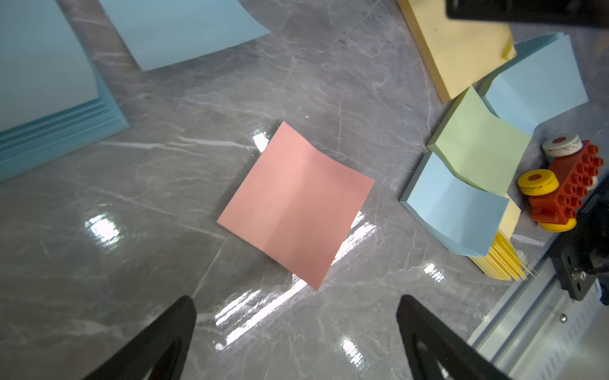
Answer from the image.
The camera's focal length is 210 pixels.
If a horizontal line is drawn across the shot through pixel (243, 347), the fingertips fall above it.
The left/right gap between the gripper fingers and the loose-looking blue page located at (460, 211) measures 0.142 meters right.
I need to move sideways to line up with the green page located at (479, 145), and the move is 0.172 meters right.
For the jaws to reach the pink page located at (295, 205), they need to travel 0.002 meters left, 0.011 meters up and 0.064 meters forward.
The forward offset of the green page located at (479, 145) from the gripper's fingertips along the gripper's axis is 0.134 meters.
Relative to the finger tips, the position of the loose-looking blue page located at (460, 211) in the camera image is higher.
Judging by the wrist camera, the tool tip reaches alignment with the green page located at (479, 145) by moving up.
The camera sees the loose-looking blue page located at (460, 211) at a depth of 0.186 meters.
